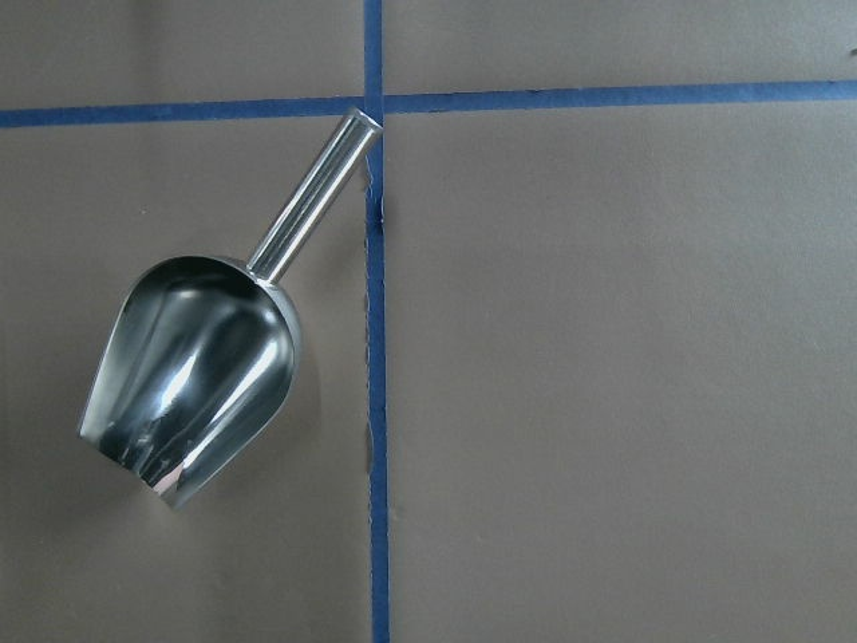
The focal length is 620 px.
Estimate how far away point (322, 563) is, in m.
0.354
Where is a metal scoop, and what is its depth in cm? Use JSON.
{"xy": [194, 381], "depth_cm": 32.4}
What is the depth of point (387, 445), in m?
0.350
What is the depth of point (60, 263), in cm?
35.9
